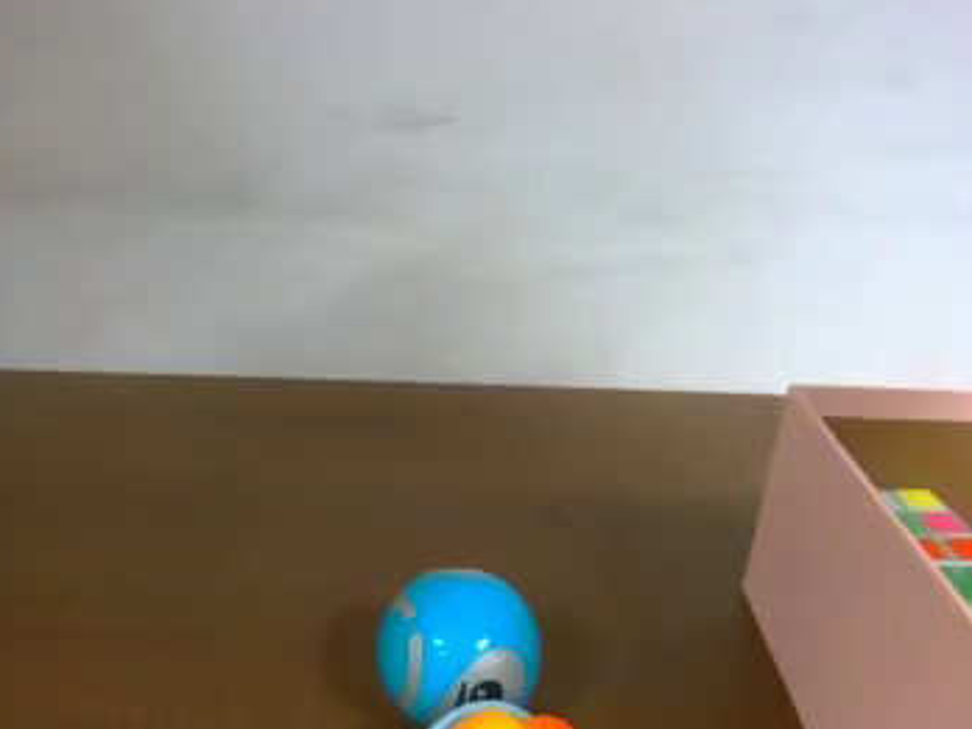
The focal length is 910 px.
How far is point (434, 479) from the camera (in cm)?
51.6
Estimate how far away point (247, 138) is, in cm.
56.6
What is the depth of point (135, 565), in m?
0.439
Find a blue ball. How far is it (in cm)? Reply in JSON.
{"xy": [456, 632], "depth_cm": 31.4}
